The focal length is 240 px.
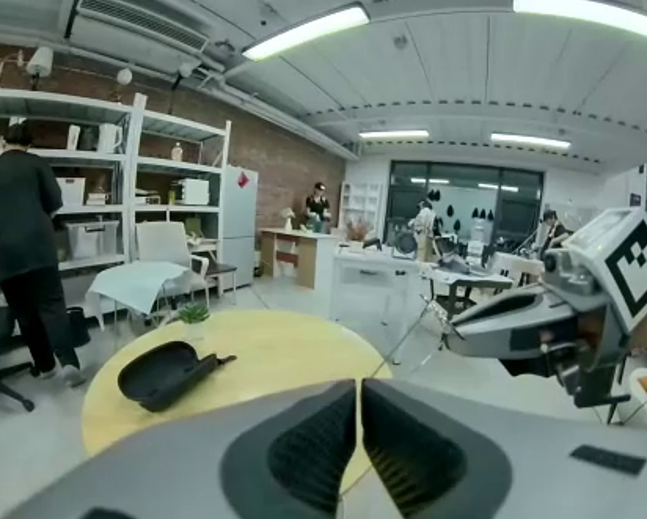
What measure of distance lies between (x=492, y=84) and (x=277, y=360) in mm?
3403

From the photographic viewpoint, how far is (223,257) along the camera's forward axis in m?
2.724

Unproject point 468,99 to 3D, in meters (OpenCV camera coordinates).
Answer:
(1.872, -2.176, 2.463)

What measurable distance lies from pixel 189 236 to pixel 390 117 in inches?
125.43

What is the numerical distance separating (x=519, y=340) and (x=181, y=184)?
2.756 metres

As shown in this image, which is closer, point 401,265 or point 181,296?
point 401,265

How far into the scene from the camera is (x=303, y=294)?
9.756 feet

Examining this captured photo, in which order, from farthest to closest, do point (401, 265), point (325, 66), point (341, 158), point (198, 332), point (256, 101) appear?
point (341, 158), point (256, 101), point (325, 66), point (401, 265), point (198, 332)

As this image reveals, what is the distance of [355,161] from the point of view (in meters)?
5.241

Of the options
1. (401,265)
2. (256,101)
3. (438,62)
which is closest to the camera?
(401,265)

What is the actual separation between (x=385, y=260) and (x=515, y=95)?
2856 mm

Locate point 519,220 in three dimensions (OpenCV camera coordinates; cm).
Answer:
(387.4, -80.5, 376.9)

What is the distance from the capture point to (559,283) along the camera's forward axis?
14.3cm

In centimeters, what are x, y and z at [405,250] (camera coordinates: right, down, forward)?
(54.7, -5.9, 151.1)

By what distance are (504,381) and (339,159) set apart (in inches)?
208.04

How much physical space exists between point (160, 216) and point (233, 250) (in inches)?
35.29

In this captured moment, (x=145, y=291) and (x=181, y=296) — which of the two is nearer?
(x=145, y=291)

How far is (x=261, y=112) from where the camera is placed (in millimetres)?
3094

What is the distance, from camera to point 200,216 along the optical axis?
2750mm

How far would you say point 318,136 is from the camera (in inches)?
157.96

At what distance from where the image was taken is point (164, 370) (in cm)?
38.3

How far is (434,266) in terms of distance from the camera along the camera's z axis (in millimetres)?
1968

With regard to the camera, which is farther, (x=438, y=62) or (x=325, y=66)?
(x=325, y=66)
